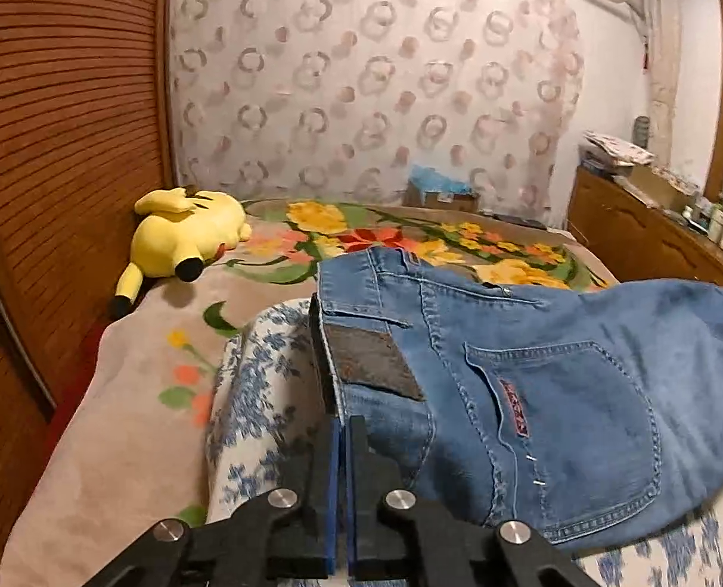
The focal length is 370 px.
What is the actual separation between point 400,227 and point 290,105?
101.4 centimetres

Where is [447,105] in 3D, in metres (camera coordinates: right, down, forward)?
(0.464, -1.016, 1.752)

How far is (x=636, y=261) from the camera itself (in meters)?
1.475

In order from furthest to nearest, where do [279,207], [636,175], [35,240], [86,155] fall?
1. [636,175]
2. [279,207]
3. [86,155]
4. [35,240]

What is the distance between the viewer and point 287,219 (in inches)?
45.80

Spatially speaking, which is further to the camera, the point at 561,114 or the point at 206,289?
the point at 561,114

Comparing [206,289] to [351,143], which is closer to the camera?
[206,289]

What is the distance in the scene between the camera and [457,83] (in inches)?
66.49

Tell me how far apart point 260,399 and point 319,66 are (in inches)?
72.37

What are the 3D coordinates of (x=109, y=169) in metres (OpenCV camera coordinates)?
(-0.540, -0.291, 0.637)

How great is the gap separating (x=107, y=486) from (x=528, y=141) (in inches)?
89.78

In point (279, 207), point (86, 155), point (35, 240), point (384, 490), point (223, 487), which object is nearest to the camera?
point (384, 490)

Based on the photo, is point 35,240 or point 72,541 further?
point 35,240

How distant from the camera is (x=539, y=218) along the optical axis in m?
2.072

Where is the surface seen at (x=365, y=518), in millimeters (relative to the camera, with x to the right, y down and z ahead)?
(1, 47, 67)

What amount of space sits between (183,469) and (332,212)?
0.996 metres

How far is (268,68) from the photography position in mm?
1577

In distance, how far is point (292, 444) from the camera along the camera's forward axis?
0.704 ft

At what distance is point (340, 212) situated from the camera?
4.148ft

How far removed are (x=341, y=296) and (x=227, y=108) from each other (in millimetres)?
1846

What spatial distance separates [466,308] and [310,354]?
0.124m

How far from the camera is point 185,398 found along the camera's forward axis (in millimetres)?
500

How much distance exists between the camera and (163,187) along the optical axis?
935 mm
